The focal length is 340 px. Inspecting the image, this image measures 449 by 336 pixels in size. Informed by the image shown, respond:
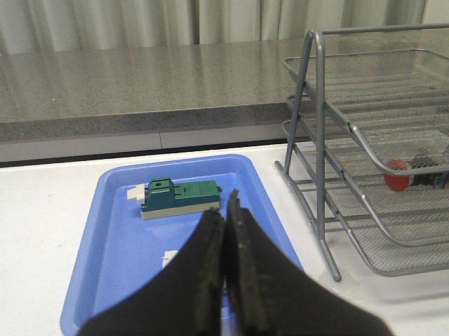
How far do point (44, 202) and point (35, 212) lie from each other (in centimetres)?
2.7

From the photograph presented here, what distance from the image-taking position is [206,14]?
1.241 meters

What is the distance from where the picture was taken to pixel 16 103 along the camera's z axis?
2.433 ft

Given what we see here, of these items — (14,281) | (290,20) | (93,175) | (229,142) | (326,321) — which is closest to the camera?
(326,321)

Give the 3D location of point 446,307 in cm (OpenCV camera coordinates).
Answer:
(24.3, 17.0, 37.9)

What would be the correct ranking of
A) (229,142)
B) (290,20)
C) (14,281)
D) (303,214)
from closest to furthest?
(14,281) → (303,214) → (229,142) → (290,20)

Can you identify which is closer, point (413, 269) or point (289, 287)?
point (289, 287)

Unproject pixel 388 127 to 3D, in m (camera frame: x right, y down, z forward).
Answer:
(0.220, -0.033, 0.464)

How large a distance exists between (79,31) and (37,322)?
42.35 inches

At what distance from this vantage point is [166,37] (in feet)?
4.173

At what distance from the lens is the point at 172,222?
1.697 feet

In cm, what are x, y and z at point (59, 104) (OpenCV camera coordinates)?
(-34.8, -10.2, 72.8)

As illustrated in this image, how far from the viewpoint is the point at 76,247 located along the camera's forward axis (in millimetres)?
486

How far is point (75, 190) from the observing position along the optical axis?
0.609 m

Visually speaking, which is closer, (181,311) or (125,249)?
(181,311)

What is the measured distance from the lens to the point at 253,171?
23.30 inches

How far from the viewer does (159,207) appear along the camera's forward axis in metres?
0.520

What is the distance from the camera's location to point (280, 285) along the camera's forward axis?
0.240 ft

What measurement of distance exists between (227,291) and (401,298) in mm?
378

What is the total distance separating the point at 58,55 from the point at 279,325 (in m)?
1.274

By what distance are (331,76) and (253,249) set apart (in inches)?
22.33

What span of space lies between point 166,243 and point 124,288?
0.083m

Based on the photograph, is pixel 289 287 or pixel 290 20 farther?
pixel 290 20
